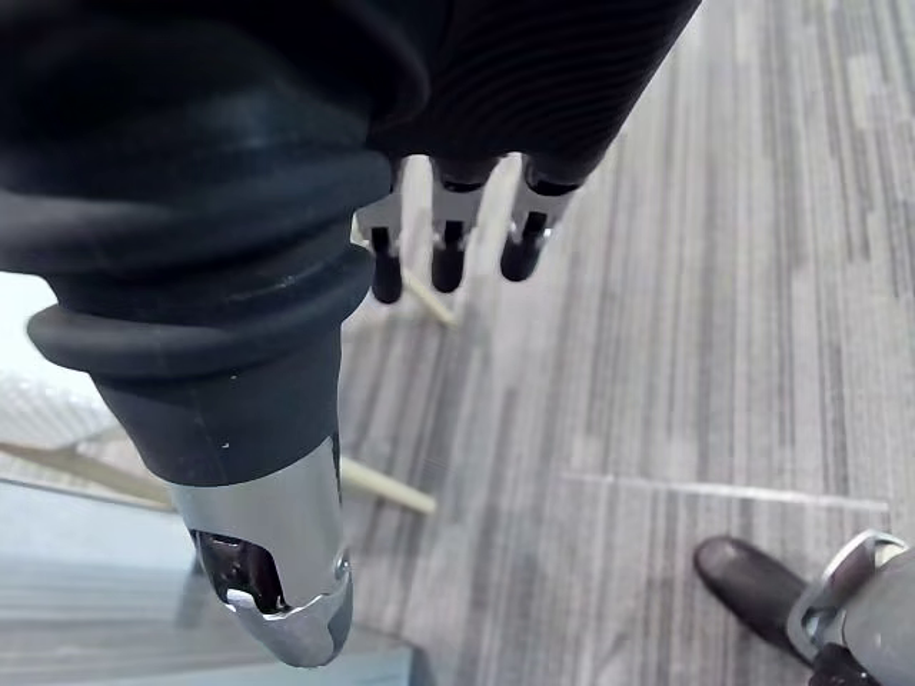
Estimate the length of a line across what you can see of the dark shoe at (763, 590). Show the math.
Physical size ~ 7.1 cm
Endpoints: (741, 621), (783, 565)
Size in the image = sqrt((783 - 741)**2 + (621 - 565)**2) = 70 px
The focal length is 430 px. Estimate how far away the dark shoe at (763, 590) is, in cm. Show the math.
Depth = focal length * physical size / size in the image = 430 * 7.1 / 70 = 43.6 cm
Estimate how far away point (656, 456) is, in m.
0.54
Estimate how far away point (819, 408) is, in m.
0.47
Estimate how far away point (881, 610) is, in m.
0.22
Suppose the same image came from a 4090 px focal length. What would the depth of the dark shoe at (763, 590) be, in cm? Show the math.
Depth = focal length * physical size / size in the image = 4090 * 7.1 / 70 = 414.8 cm
